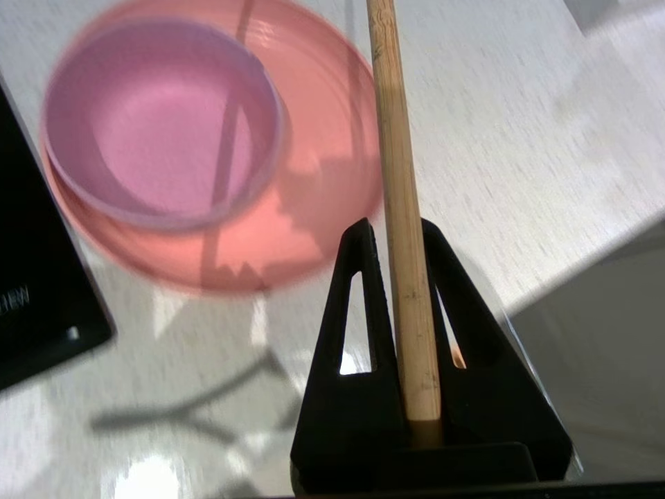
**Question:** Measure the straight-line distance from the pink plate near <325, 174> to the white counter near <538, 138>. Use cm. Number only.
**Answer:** 18.4

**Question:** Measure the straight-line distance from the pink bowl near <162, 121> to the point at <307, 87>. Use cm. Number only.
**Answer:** 10.0

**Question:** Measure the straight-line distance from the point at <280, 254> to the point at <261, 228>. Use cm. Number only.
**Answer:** 2.2

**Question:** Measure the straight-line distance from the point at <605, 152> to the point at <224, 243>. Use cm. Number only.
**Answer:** 31.9

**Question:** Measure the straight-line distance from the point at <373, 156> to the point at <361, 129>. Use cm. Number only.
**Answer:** 2.3

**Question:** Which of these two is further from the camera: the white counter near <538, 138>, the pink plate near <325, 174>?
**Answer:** white counter

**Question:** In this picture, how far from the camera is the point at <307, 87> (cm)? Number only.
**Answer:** 31.8

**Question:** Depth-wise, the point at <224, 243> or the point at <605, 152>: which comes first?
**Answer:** point at <224, 243>

